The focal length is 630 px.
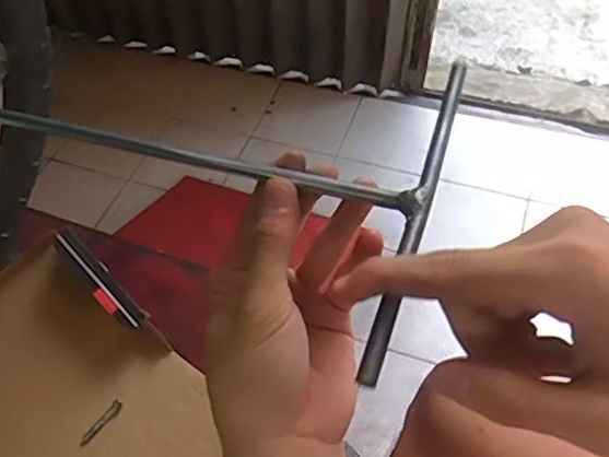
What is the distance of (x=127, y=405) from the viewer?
0.53m

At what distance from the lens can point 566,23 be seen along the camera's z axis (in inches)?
63.59

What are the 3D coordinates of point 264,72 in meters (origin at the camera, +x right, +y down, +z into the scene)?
(-0.097, -0.370, 1.492)

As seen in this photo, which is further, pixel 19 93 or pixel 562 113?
pixel 562 113

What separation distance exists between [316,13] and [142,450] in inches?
40.73

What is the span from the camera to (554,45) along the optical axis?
1558 millimetres

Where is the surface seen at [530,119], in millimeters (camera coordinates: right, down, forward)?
(494, -238, 1393)

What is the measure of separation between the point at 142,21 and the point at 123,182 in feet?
1.37

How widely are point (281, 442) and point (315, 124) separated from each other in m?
1.17

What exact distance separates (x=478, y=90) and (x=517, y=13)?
0.33 metres

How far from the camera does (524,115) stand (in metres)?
1.39

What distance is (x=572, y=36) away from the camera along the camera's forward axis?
158.4 cm

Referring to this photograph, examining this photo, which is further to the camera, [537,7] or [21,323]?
[537,7]

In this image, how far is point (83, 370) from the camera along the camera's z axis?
53.9cm

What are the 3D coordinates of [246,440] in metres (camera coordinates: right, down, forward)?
(-0.025, 0.090, 0.266)

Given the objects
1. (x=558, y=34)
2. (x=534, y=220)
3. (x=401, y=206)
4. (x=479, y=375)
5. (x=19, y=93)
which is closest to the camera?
(x=479, y=375)

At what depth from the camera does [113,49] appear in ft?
4.99

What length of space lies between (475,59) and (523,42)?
0.13 meters

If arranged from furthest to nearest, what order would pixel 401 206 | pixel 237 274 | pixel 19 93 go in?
1. pixel 19 93
2. pixel 237 274
3. pixel 401 206

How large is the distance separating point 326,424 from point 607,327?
129 millimetres

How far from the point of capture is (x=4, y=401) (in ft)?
1.69

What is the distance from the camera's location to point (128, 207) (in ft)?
3.99

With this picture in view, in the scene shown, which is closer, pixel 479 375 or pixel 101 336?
pixel 479 375
